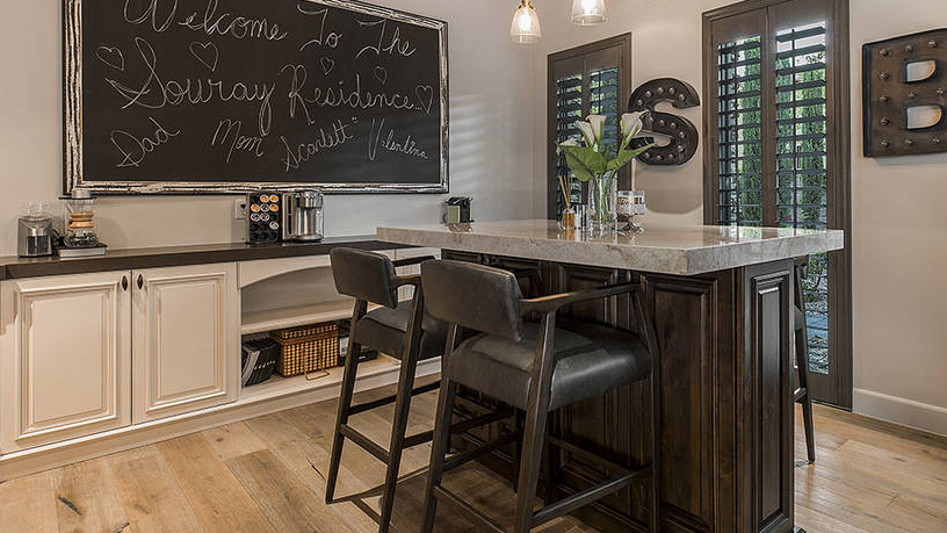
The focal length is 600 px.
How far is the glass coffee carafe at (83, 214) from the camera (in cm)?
274.8
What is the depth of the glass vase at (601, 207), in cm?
232.8
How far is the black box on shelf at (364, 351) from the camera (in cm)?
360.2
